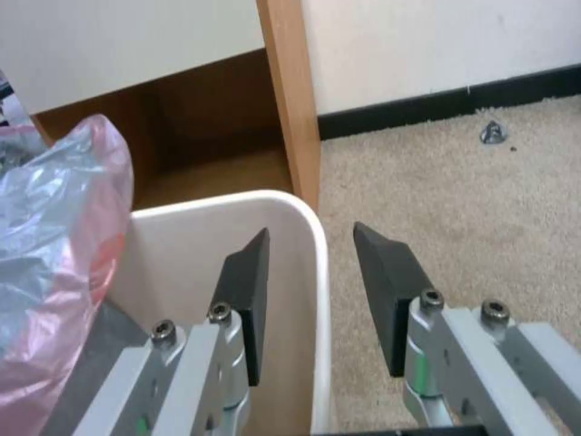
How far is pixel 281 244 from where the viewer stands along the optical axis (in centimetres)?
19.2

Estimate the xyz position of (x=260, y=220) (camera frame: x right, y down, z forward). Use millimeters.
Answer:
(-19, 2, 190)

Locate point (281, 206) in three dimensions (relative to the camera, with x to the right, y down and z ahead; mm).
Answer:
(-6, -5, 178)

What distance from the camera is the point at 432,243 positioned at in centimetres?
51.1

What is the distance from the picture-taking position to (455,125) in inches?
28.35

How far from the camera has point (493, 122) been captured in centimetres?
69.5

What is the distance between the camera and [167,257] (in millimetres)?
206

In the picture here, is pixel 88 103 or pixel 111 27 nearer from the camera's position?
pixel 111 27

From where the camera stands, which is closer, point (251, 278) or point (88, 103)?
point (251, 278)

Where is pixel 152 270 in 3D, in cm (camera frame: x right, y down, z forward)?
(-9.9, 2.9, 20.9)

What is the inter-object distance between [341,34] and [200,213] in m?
0.585

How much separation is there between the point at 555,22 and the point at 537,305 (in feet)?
1.647

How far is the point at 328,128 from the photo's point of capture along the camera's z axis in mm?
773

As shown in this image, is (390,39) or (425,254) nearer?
(425,254)

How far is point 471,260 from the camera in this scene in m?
0.474

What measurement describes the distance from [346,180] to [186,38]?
1.351 feet

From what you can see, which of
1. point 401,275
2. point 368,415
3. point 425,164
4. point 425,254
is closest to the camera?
point 401,275

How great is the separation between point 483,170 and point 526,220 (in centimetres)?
12.5

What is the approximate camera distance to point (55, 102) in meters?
0.431

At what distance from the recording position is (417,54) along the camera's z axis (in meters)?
0.672

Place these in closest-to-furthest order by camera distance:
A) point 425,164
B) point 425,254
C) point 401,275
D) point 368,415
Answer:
point 401,275 < point 368,415 < point 425,254 < point 425,164

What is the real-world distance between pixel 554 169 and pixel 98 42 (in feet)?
2.572

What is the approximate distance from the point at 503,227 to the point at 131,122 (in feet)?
2.472
